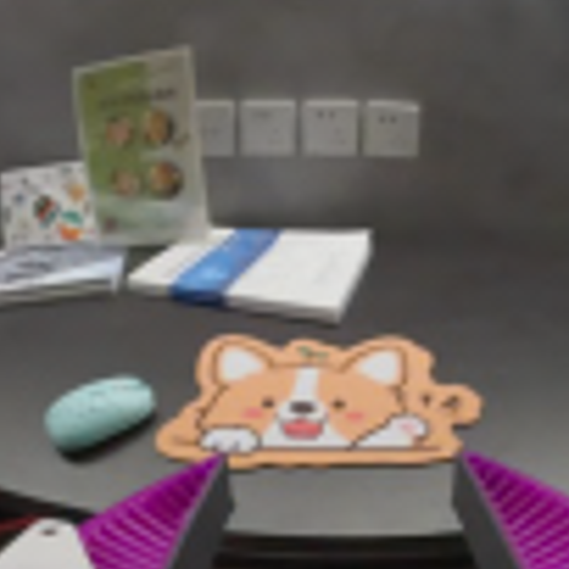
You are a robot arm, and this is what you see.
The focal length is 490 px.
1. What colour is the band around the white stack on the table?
The band around the white stack is blue.
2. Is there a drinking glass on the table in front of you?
No, I don't see a drinking glass on the table.
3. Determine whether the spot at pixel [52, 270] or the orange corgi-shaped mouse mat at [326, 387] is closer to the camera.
The orange corgi-shaped mouse mat at [326, 387].
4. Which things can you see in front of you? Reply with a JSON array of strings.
["dog-shaped mat", "rounded mouse-like object", "stack of white paper or booklets with a band", "upright green and white leaflet", "white card with colourful pictures", "wall sockets", "dark table", "gripper jaws"]
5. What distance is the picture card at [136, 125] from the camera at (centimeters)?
73.1 cm.
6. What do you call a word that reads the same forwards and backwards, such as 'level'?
A word that reads the same in both directions is called a palindrome.
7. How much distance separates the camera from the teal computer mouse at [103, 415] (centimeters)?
38.4 cm.
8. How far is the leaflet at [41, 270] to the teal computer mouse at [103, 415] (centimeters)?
42.1 cm.
